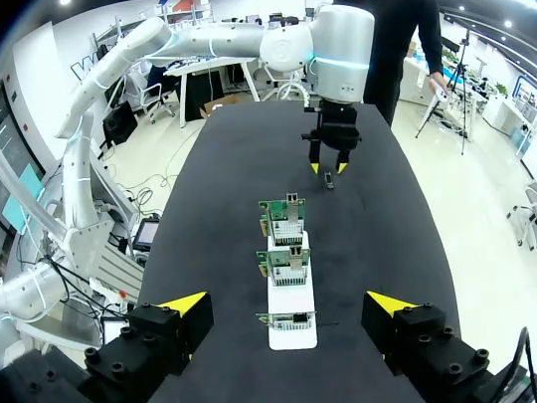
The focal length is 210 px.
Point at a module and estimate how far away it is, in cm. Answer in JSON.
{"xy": [282, 216], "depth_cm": 31.5}
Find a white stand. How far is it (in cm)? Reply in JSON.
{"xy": [289, 299], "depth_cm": 35.3}
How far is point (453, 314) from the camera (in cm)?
30.8
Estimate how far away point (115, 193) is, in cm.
112.3
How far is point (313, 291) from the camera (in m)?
0.363
